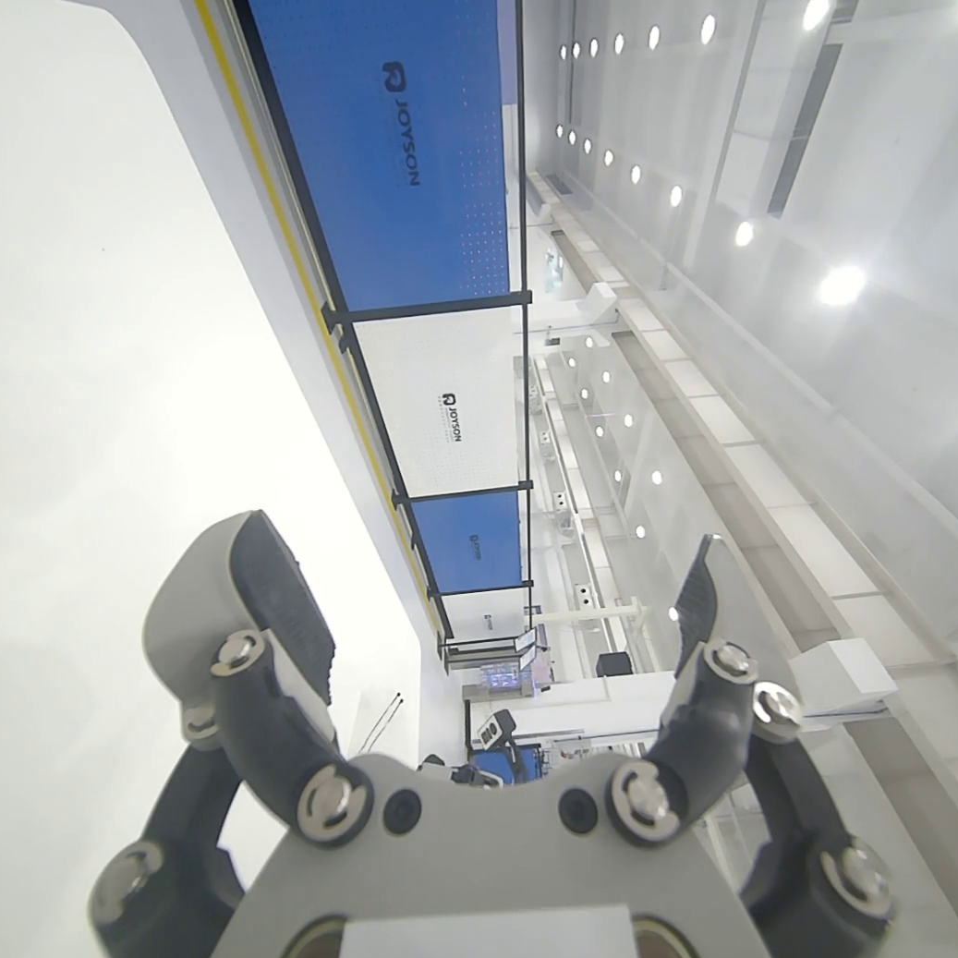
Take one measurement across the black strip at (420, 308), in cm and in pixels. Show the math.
Physical size ~ 105.4 cm
Edge pixels: (335, 319), (532, 296)
Size in pixels = sqrt((532 - 335)**2 + (319 - 296)**2) = 198 px
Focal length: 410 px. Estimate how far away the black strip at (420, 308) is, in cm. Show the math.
Depth = focal length * physical size / size in pixels = 410 * 105.4 / 198 = 218.3 cm
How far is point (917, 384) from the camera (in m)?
3.392
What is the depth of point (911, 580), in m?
3.644
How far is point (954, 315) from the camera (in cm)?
304.8
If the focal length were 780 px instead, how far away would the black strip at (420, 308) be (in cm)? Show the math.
Depth = focal length * physical size / size in pixels = 780 * 105.4 / 198 = 415.2 cm
